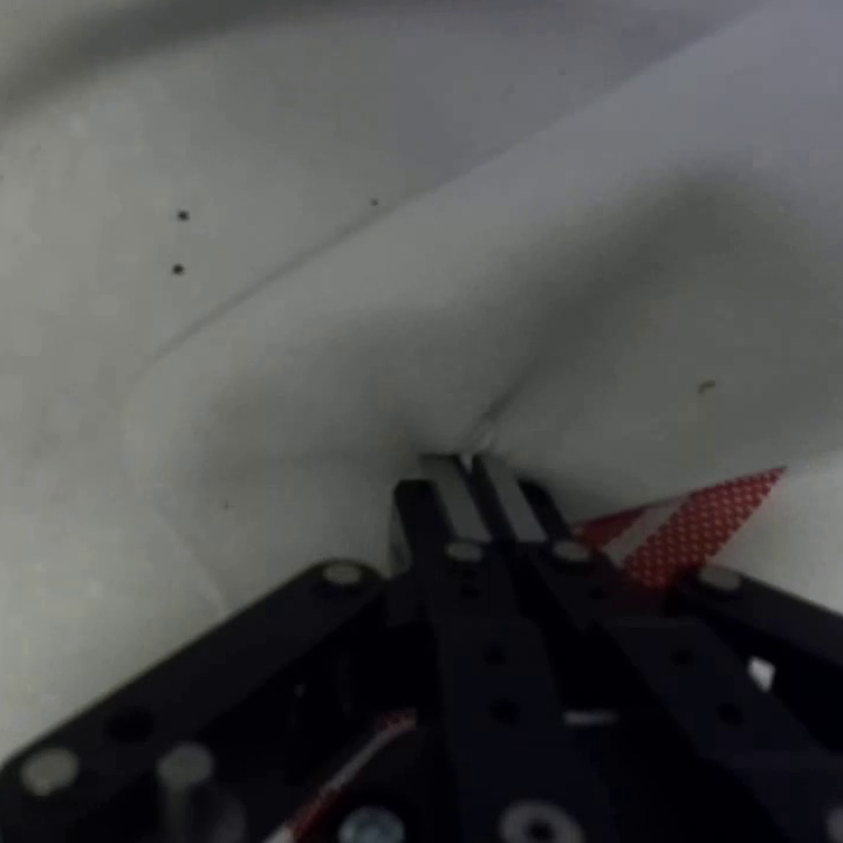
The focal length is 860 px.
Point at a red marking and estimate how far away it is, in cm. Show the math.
Position in the image: (711, 513)
Edges: (684, 500), (726, 541)
Apparent size = √((726 - 684)² + (541 - 500)²) = 59 px
True size ≈ 1.2 cm
Distance = focal length × true size / apparent size = 860 × 1.2 / 59 = 17.5 cm
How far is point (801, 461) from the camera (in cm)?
18.1
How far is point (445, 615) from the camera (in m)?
0.11
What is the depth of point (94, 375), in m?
0.17
